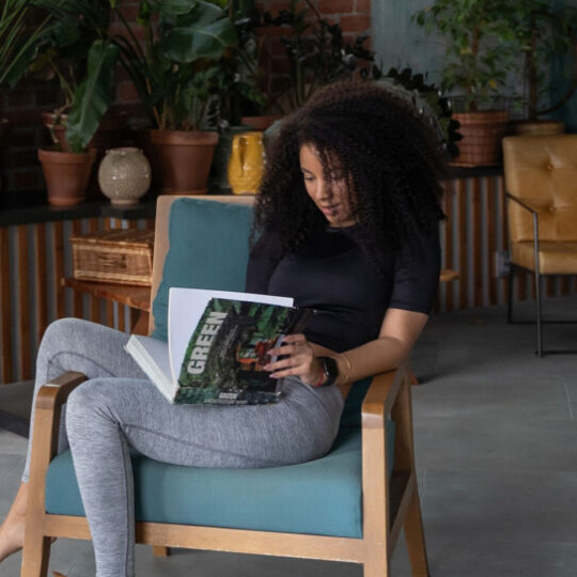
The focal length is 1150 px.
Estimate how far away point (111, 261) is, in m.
3.824
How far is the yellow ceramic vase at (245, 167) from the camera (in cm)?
464.1
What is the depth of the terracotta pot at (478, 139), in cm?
544.5
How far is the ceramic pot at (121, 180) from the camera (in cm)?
446.5
